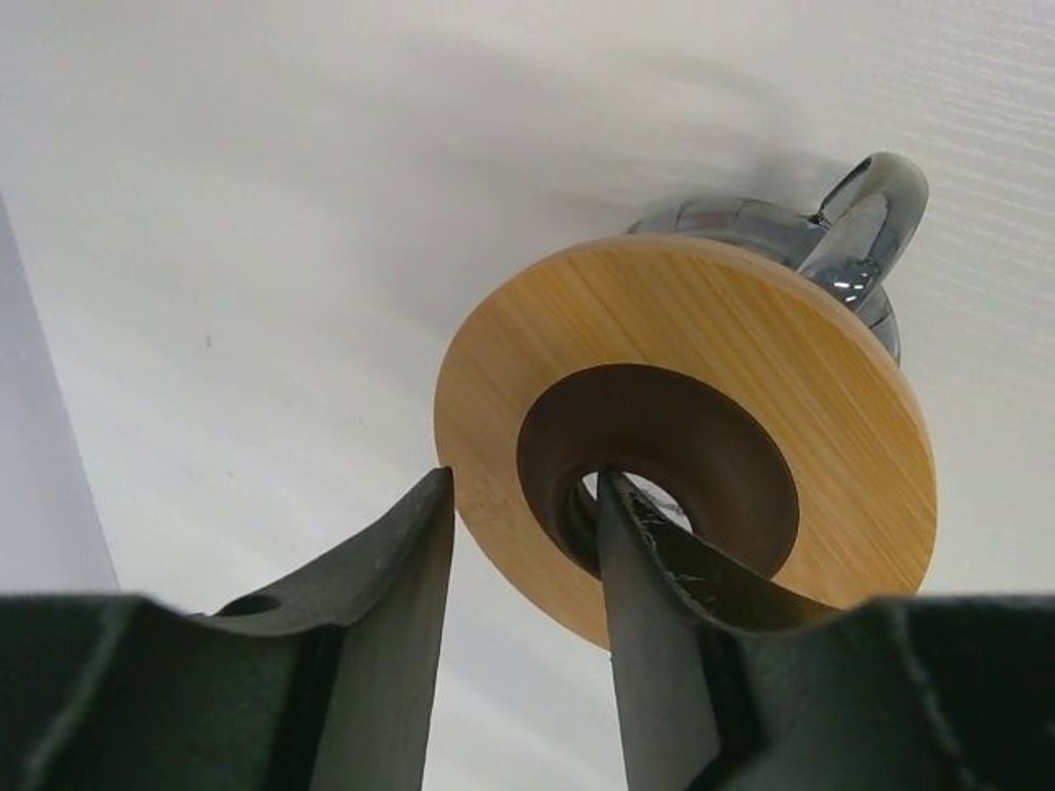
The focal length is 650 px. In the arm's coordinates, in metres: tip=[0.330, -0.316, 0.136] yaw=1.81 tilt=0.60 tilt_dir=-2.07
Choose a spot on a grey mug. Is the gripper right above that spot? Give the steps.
Grey mug: pixel (726, 219)
Going straight down, the gripper lands at: (541, 458)
Error right in the picture ≈ 0.019 m
Error up in the picture ≈ 0.041 m
Picture right, in the arm's axes = (cos(yaw), sin(yaw)) = (cos(1.81), sin(1.81)) = (-0.237, 0.972)
Picture up, in the arm's axes = (-sin(yaw), cos(yaw)) = (-0.972, -0.237)
Move = error right * picture right + error up * picture up = 0.019 * (-0.237, 0.972) + 0.041 * (-0.972, -0.237) = (-0.044, 0.009) m
Goal = tip + move = (0.330, -0.316) + (-0.044, 0.009) = (0.286, -0.307) m
Distance to move = sqrt((-0.044)^2 + 0.009^2) = 0.045 m
Lined up (within 0.02 m)? 0.045 >= 0.02, so no
